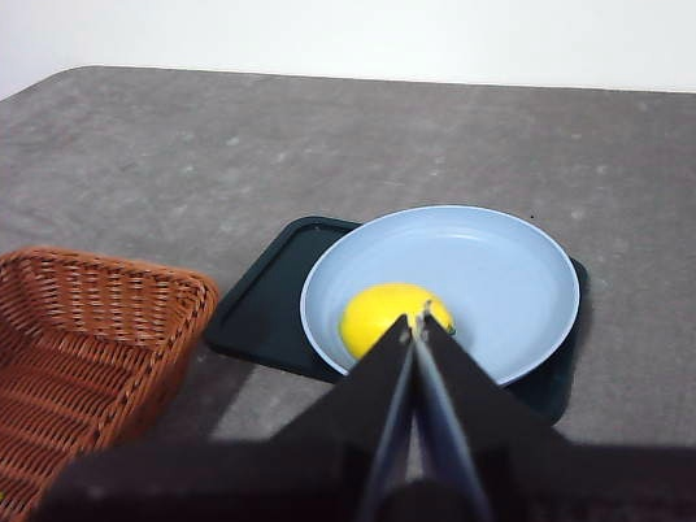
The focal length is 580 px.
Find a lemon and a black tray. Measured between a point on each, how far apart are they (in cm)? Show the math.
Lemon: pixel (377, 305), depth ~ 37.2 cm
Black tray: pixel (253, 327), depth ~ 44.3 cm
Gap in the image plane ~ 10.2 cm
Depth gap = 44.3 - 37.2 = 7.1 cm
Distance = sqrt(gap in the image plane**2 + depth gap**2) = sqrt(10.2**2 + 7.1**2) = 12.4 cm
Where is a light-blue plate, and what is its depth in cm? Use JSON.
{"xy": [501, 275], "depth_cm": 45.3}
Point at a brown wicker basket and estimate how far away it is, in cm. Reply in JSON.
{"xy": [95, 334], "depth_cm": 44.3}
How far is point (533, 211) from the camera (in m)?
0.544
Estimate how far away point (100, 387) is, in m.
0.405
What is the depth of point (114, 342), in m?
0.438
